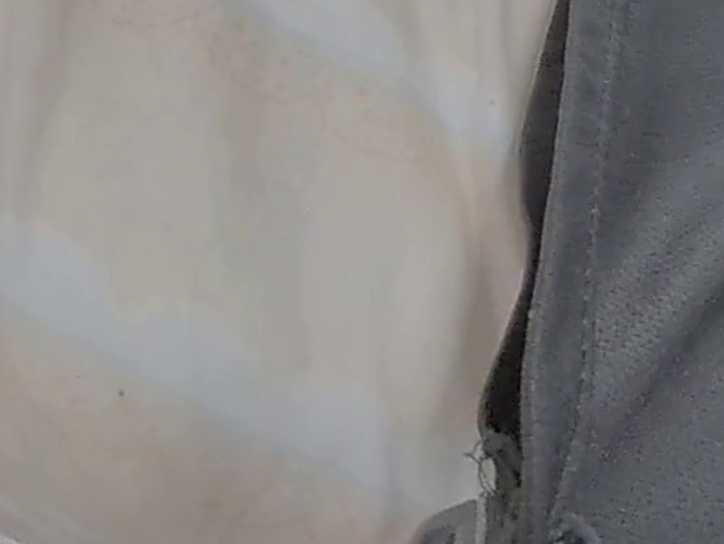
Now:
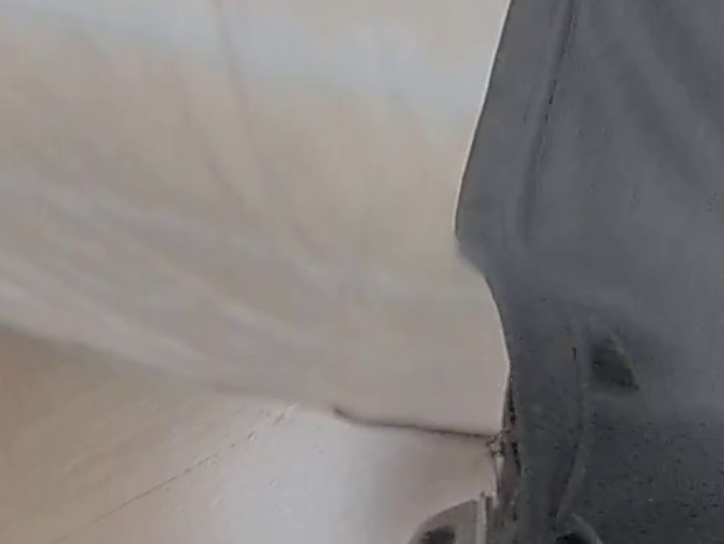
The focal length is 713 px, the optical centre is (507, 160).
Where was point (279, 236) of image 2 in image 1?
[28, 493]
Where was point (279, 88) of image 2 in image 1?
[48, 351]
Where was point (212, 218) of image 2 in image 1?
out of view
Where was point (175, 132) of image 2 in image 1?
out of view
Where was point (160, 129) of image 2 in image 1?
out of view
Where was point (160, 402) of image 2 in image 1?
out of view
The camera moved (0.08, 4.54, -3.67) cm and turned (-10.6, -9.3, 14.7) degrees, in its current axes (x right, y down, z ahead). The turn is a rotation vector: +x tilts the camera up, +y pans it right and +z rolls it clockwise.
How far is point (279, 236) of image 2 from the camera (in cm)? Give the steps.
In image 1: (28, 493)
Lens distortion: too large to triangulate
Estimated depth ≈ 18.9 cm
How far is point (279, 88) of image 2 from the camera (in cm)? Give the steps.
In image 1: (48, 351)
Lens distortion: too large to triangulate
Estimated depth ≈ 16.3 cm
